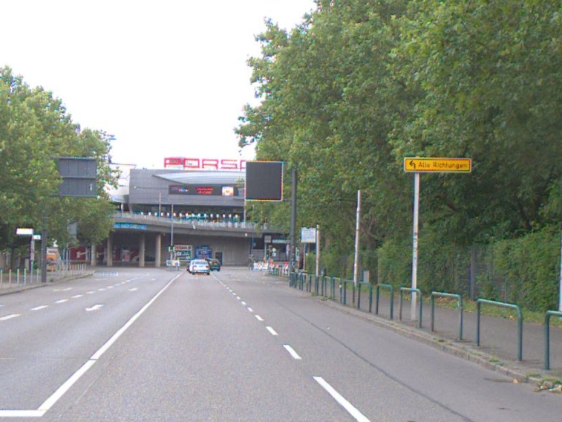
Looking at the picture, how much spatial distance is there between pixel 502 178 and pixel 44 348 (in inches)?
993

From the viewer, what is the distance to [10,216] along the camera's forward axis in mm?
67802

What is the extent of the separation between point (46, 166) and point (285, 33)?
27.9 metres

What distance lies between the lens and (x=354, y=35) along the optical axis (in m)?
42.5

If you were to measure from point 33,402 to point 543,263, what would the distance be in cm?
2403

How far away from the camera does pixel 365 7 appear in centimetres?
4587

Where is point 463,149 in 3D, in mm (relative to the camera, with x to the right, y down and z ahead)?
(5995, -1912, 39679)

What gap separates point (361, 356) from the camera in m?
20.5

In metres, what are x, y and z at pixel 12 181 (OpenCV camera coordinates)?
(-15.56, -1.63, 69.01)

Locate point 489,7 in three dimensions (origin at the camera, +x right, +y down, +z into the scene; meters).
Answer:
(4.83, -4.48, 28.19)

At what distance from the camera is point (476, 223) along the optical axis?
4199 cm

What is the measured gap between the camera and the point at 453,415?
1245 cm

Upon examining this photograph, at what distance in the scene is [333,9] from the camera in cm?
4842

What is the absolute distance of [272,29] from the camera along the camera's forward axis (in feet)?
162

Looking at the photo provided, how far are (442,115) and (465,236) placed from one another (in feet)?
46.4

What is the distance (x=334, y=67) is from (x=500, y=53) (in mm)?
19057

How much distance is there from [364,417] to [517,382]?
5.32 metres

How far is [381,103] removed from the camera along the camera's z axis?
45226 millimetres
